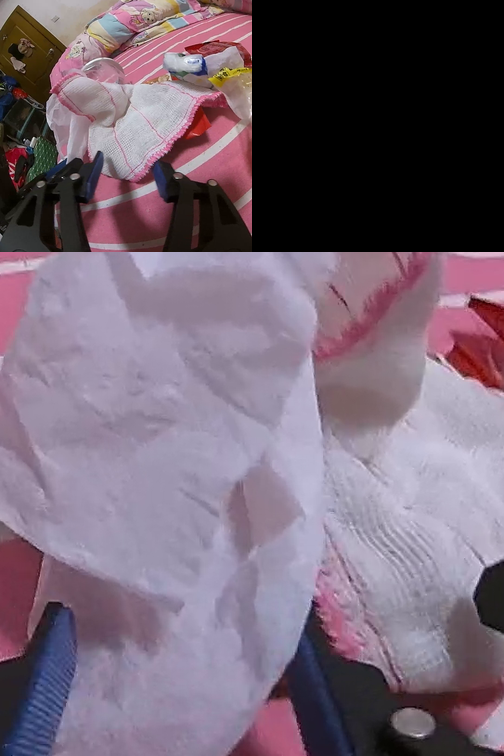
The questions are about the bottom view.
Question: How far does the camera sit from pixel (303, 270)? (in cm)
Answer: 9.5 cm

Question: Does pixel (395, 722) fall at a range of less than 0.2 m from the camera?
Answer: yes

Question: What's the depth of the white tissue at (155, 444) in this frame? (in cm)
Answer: 10.1 cm

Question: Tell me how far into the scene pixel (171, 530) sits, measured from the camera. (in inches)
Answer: 4.0 in

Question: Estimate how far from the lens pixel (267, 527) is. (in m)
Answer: 0.111 m

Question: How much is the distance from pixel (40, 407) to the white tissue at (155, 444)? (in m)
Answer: 0.024 m

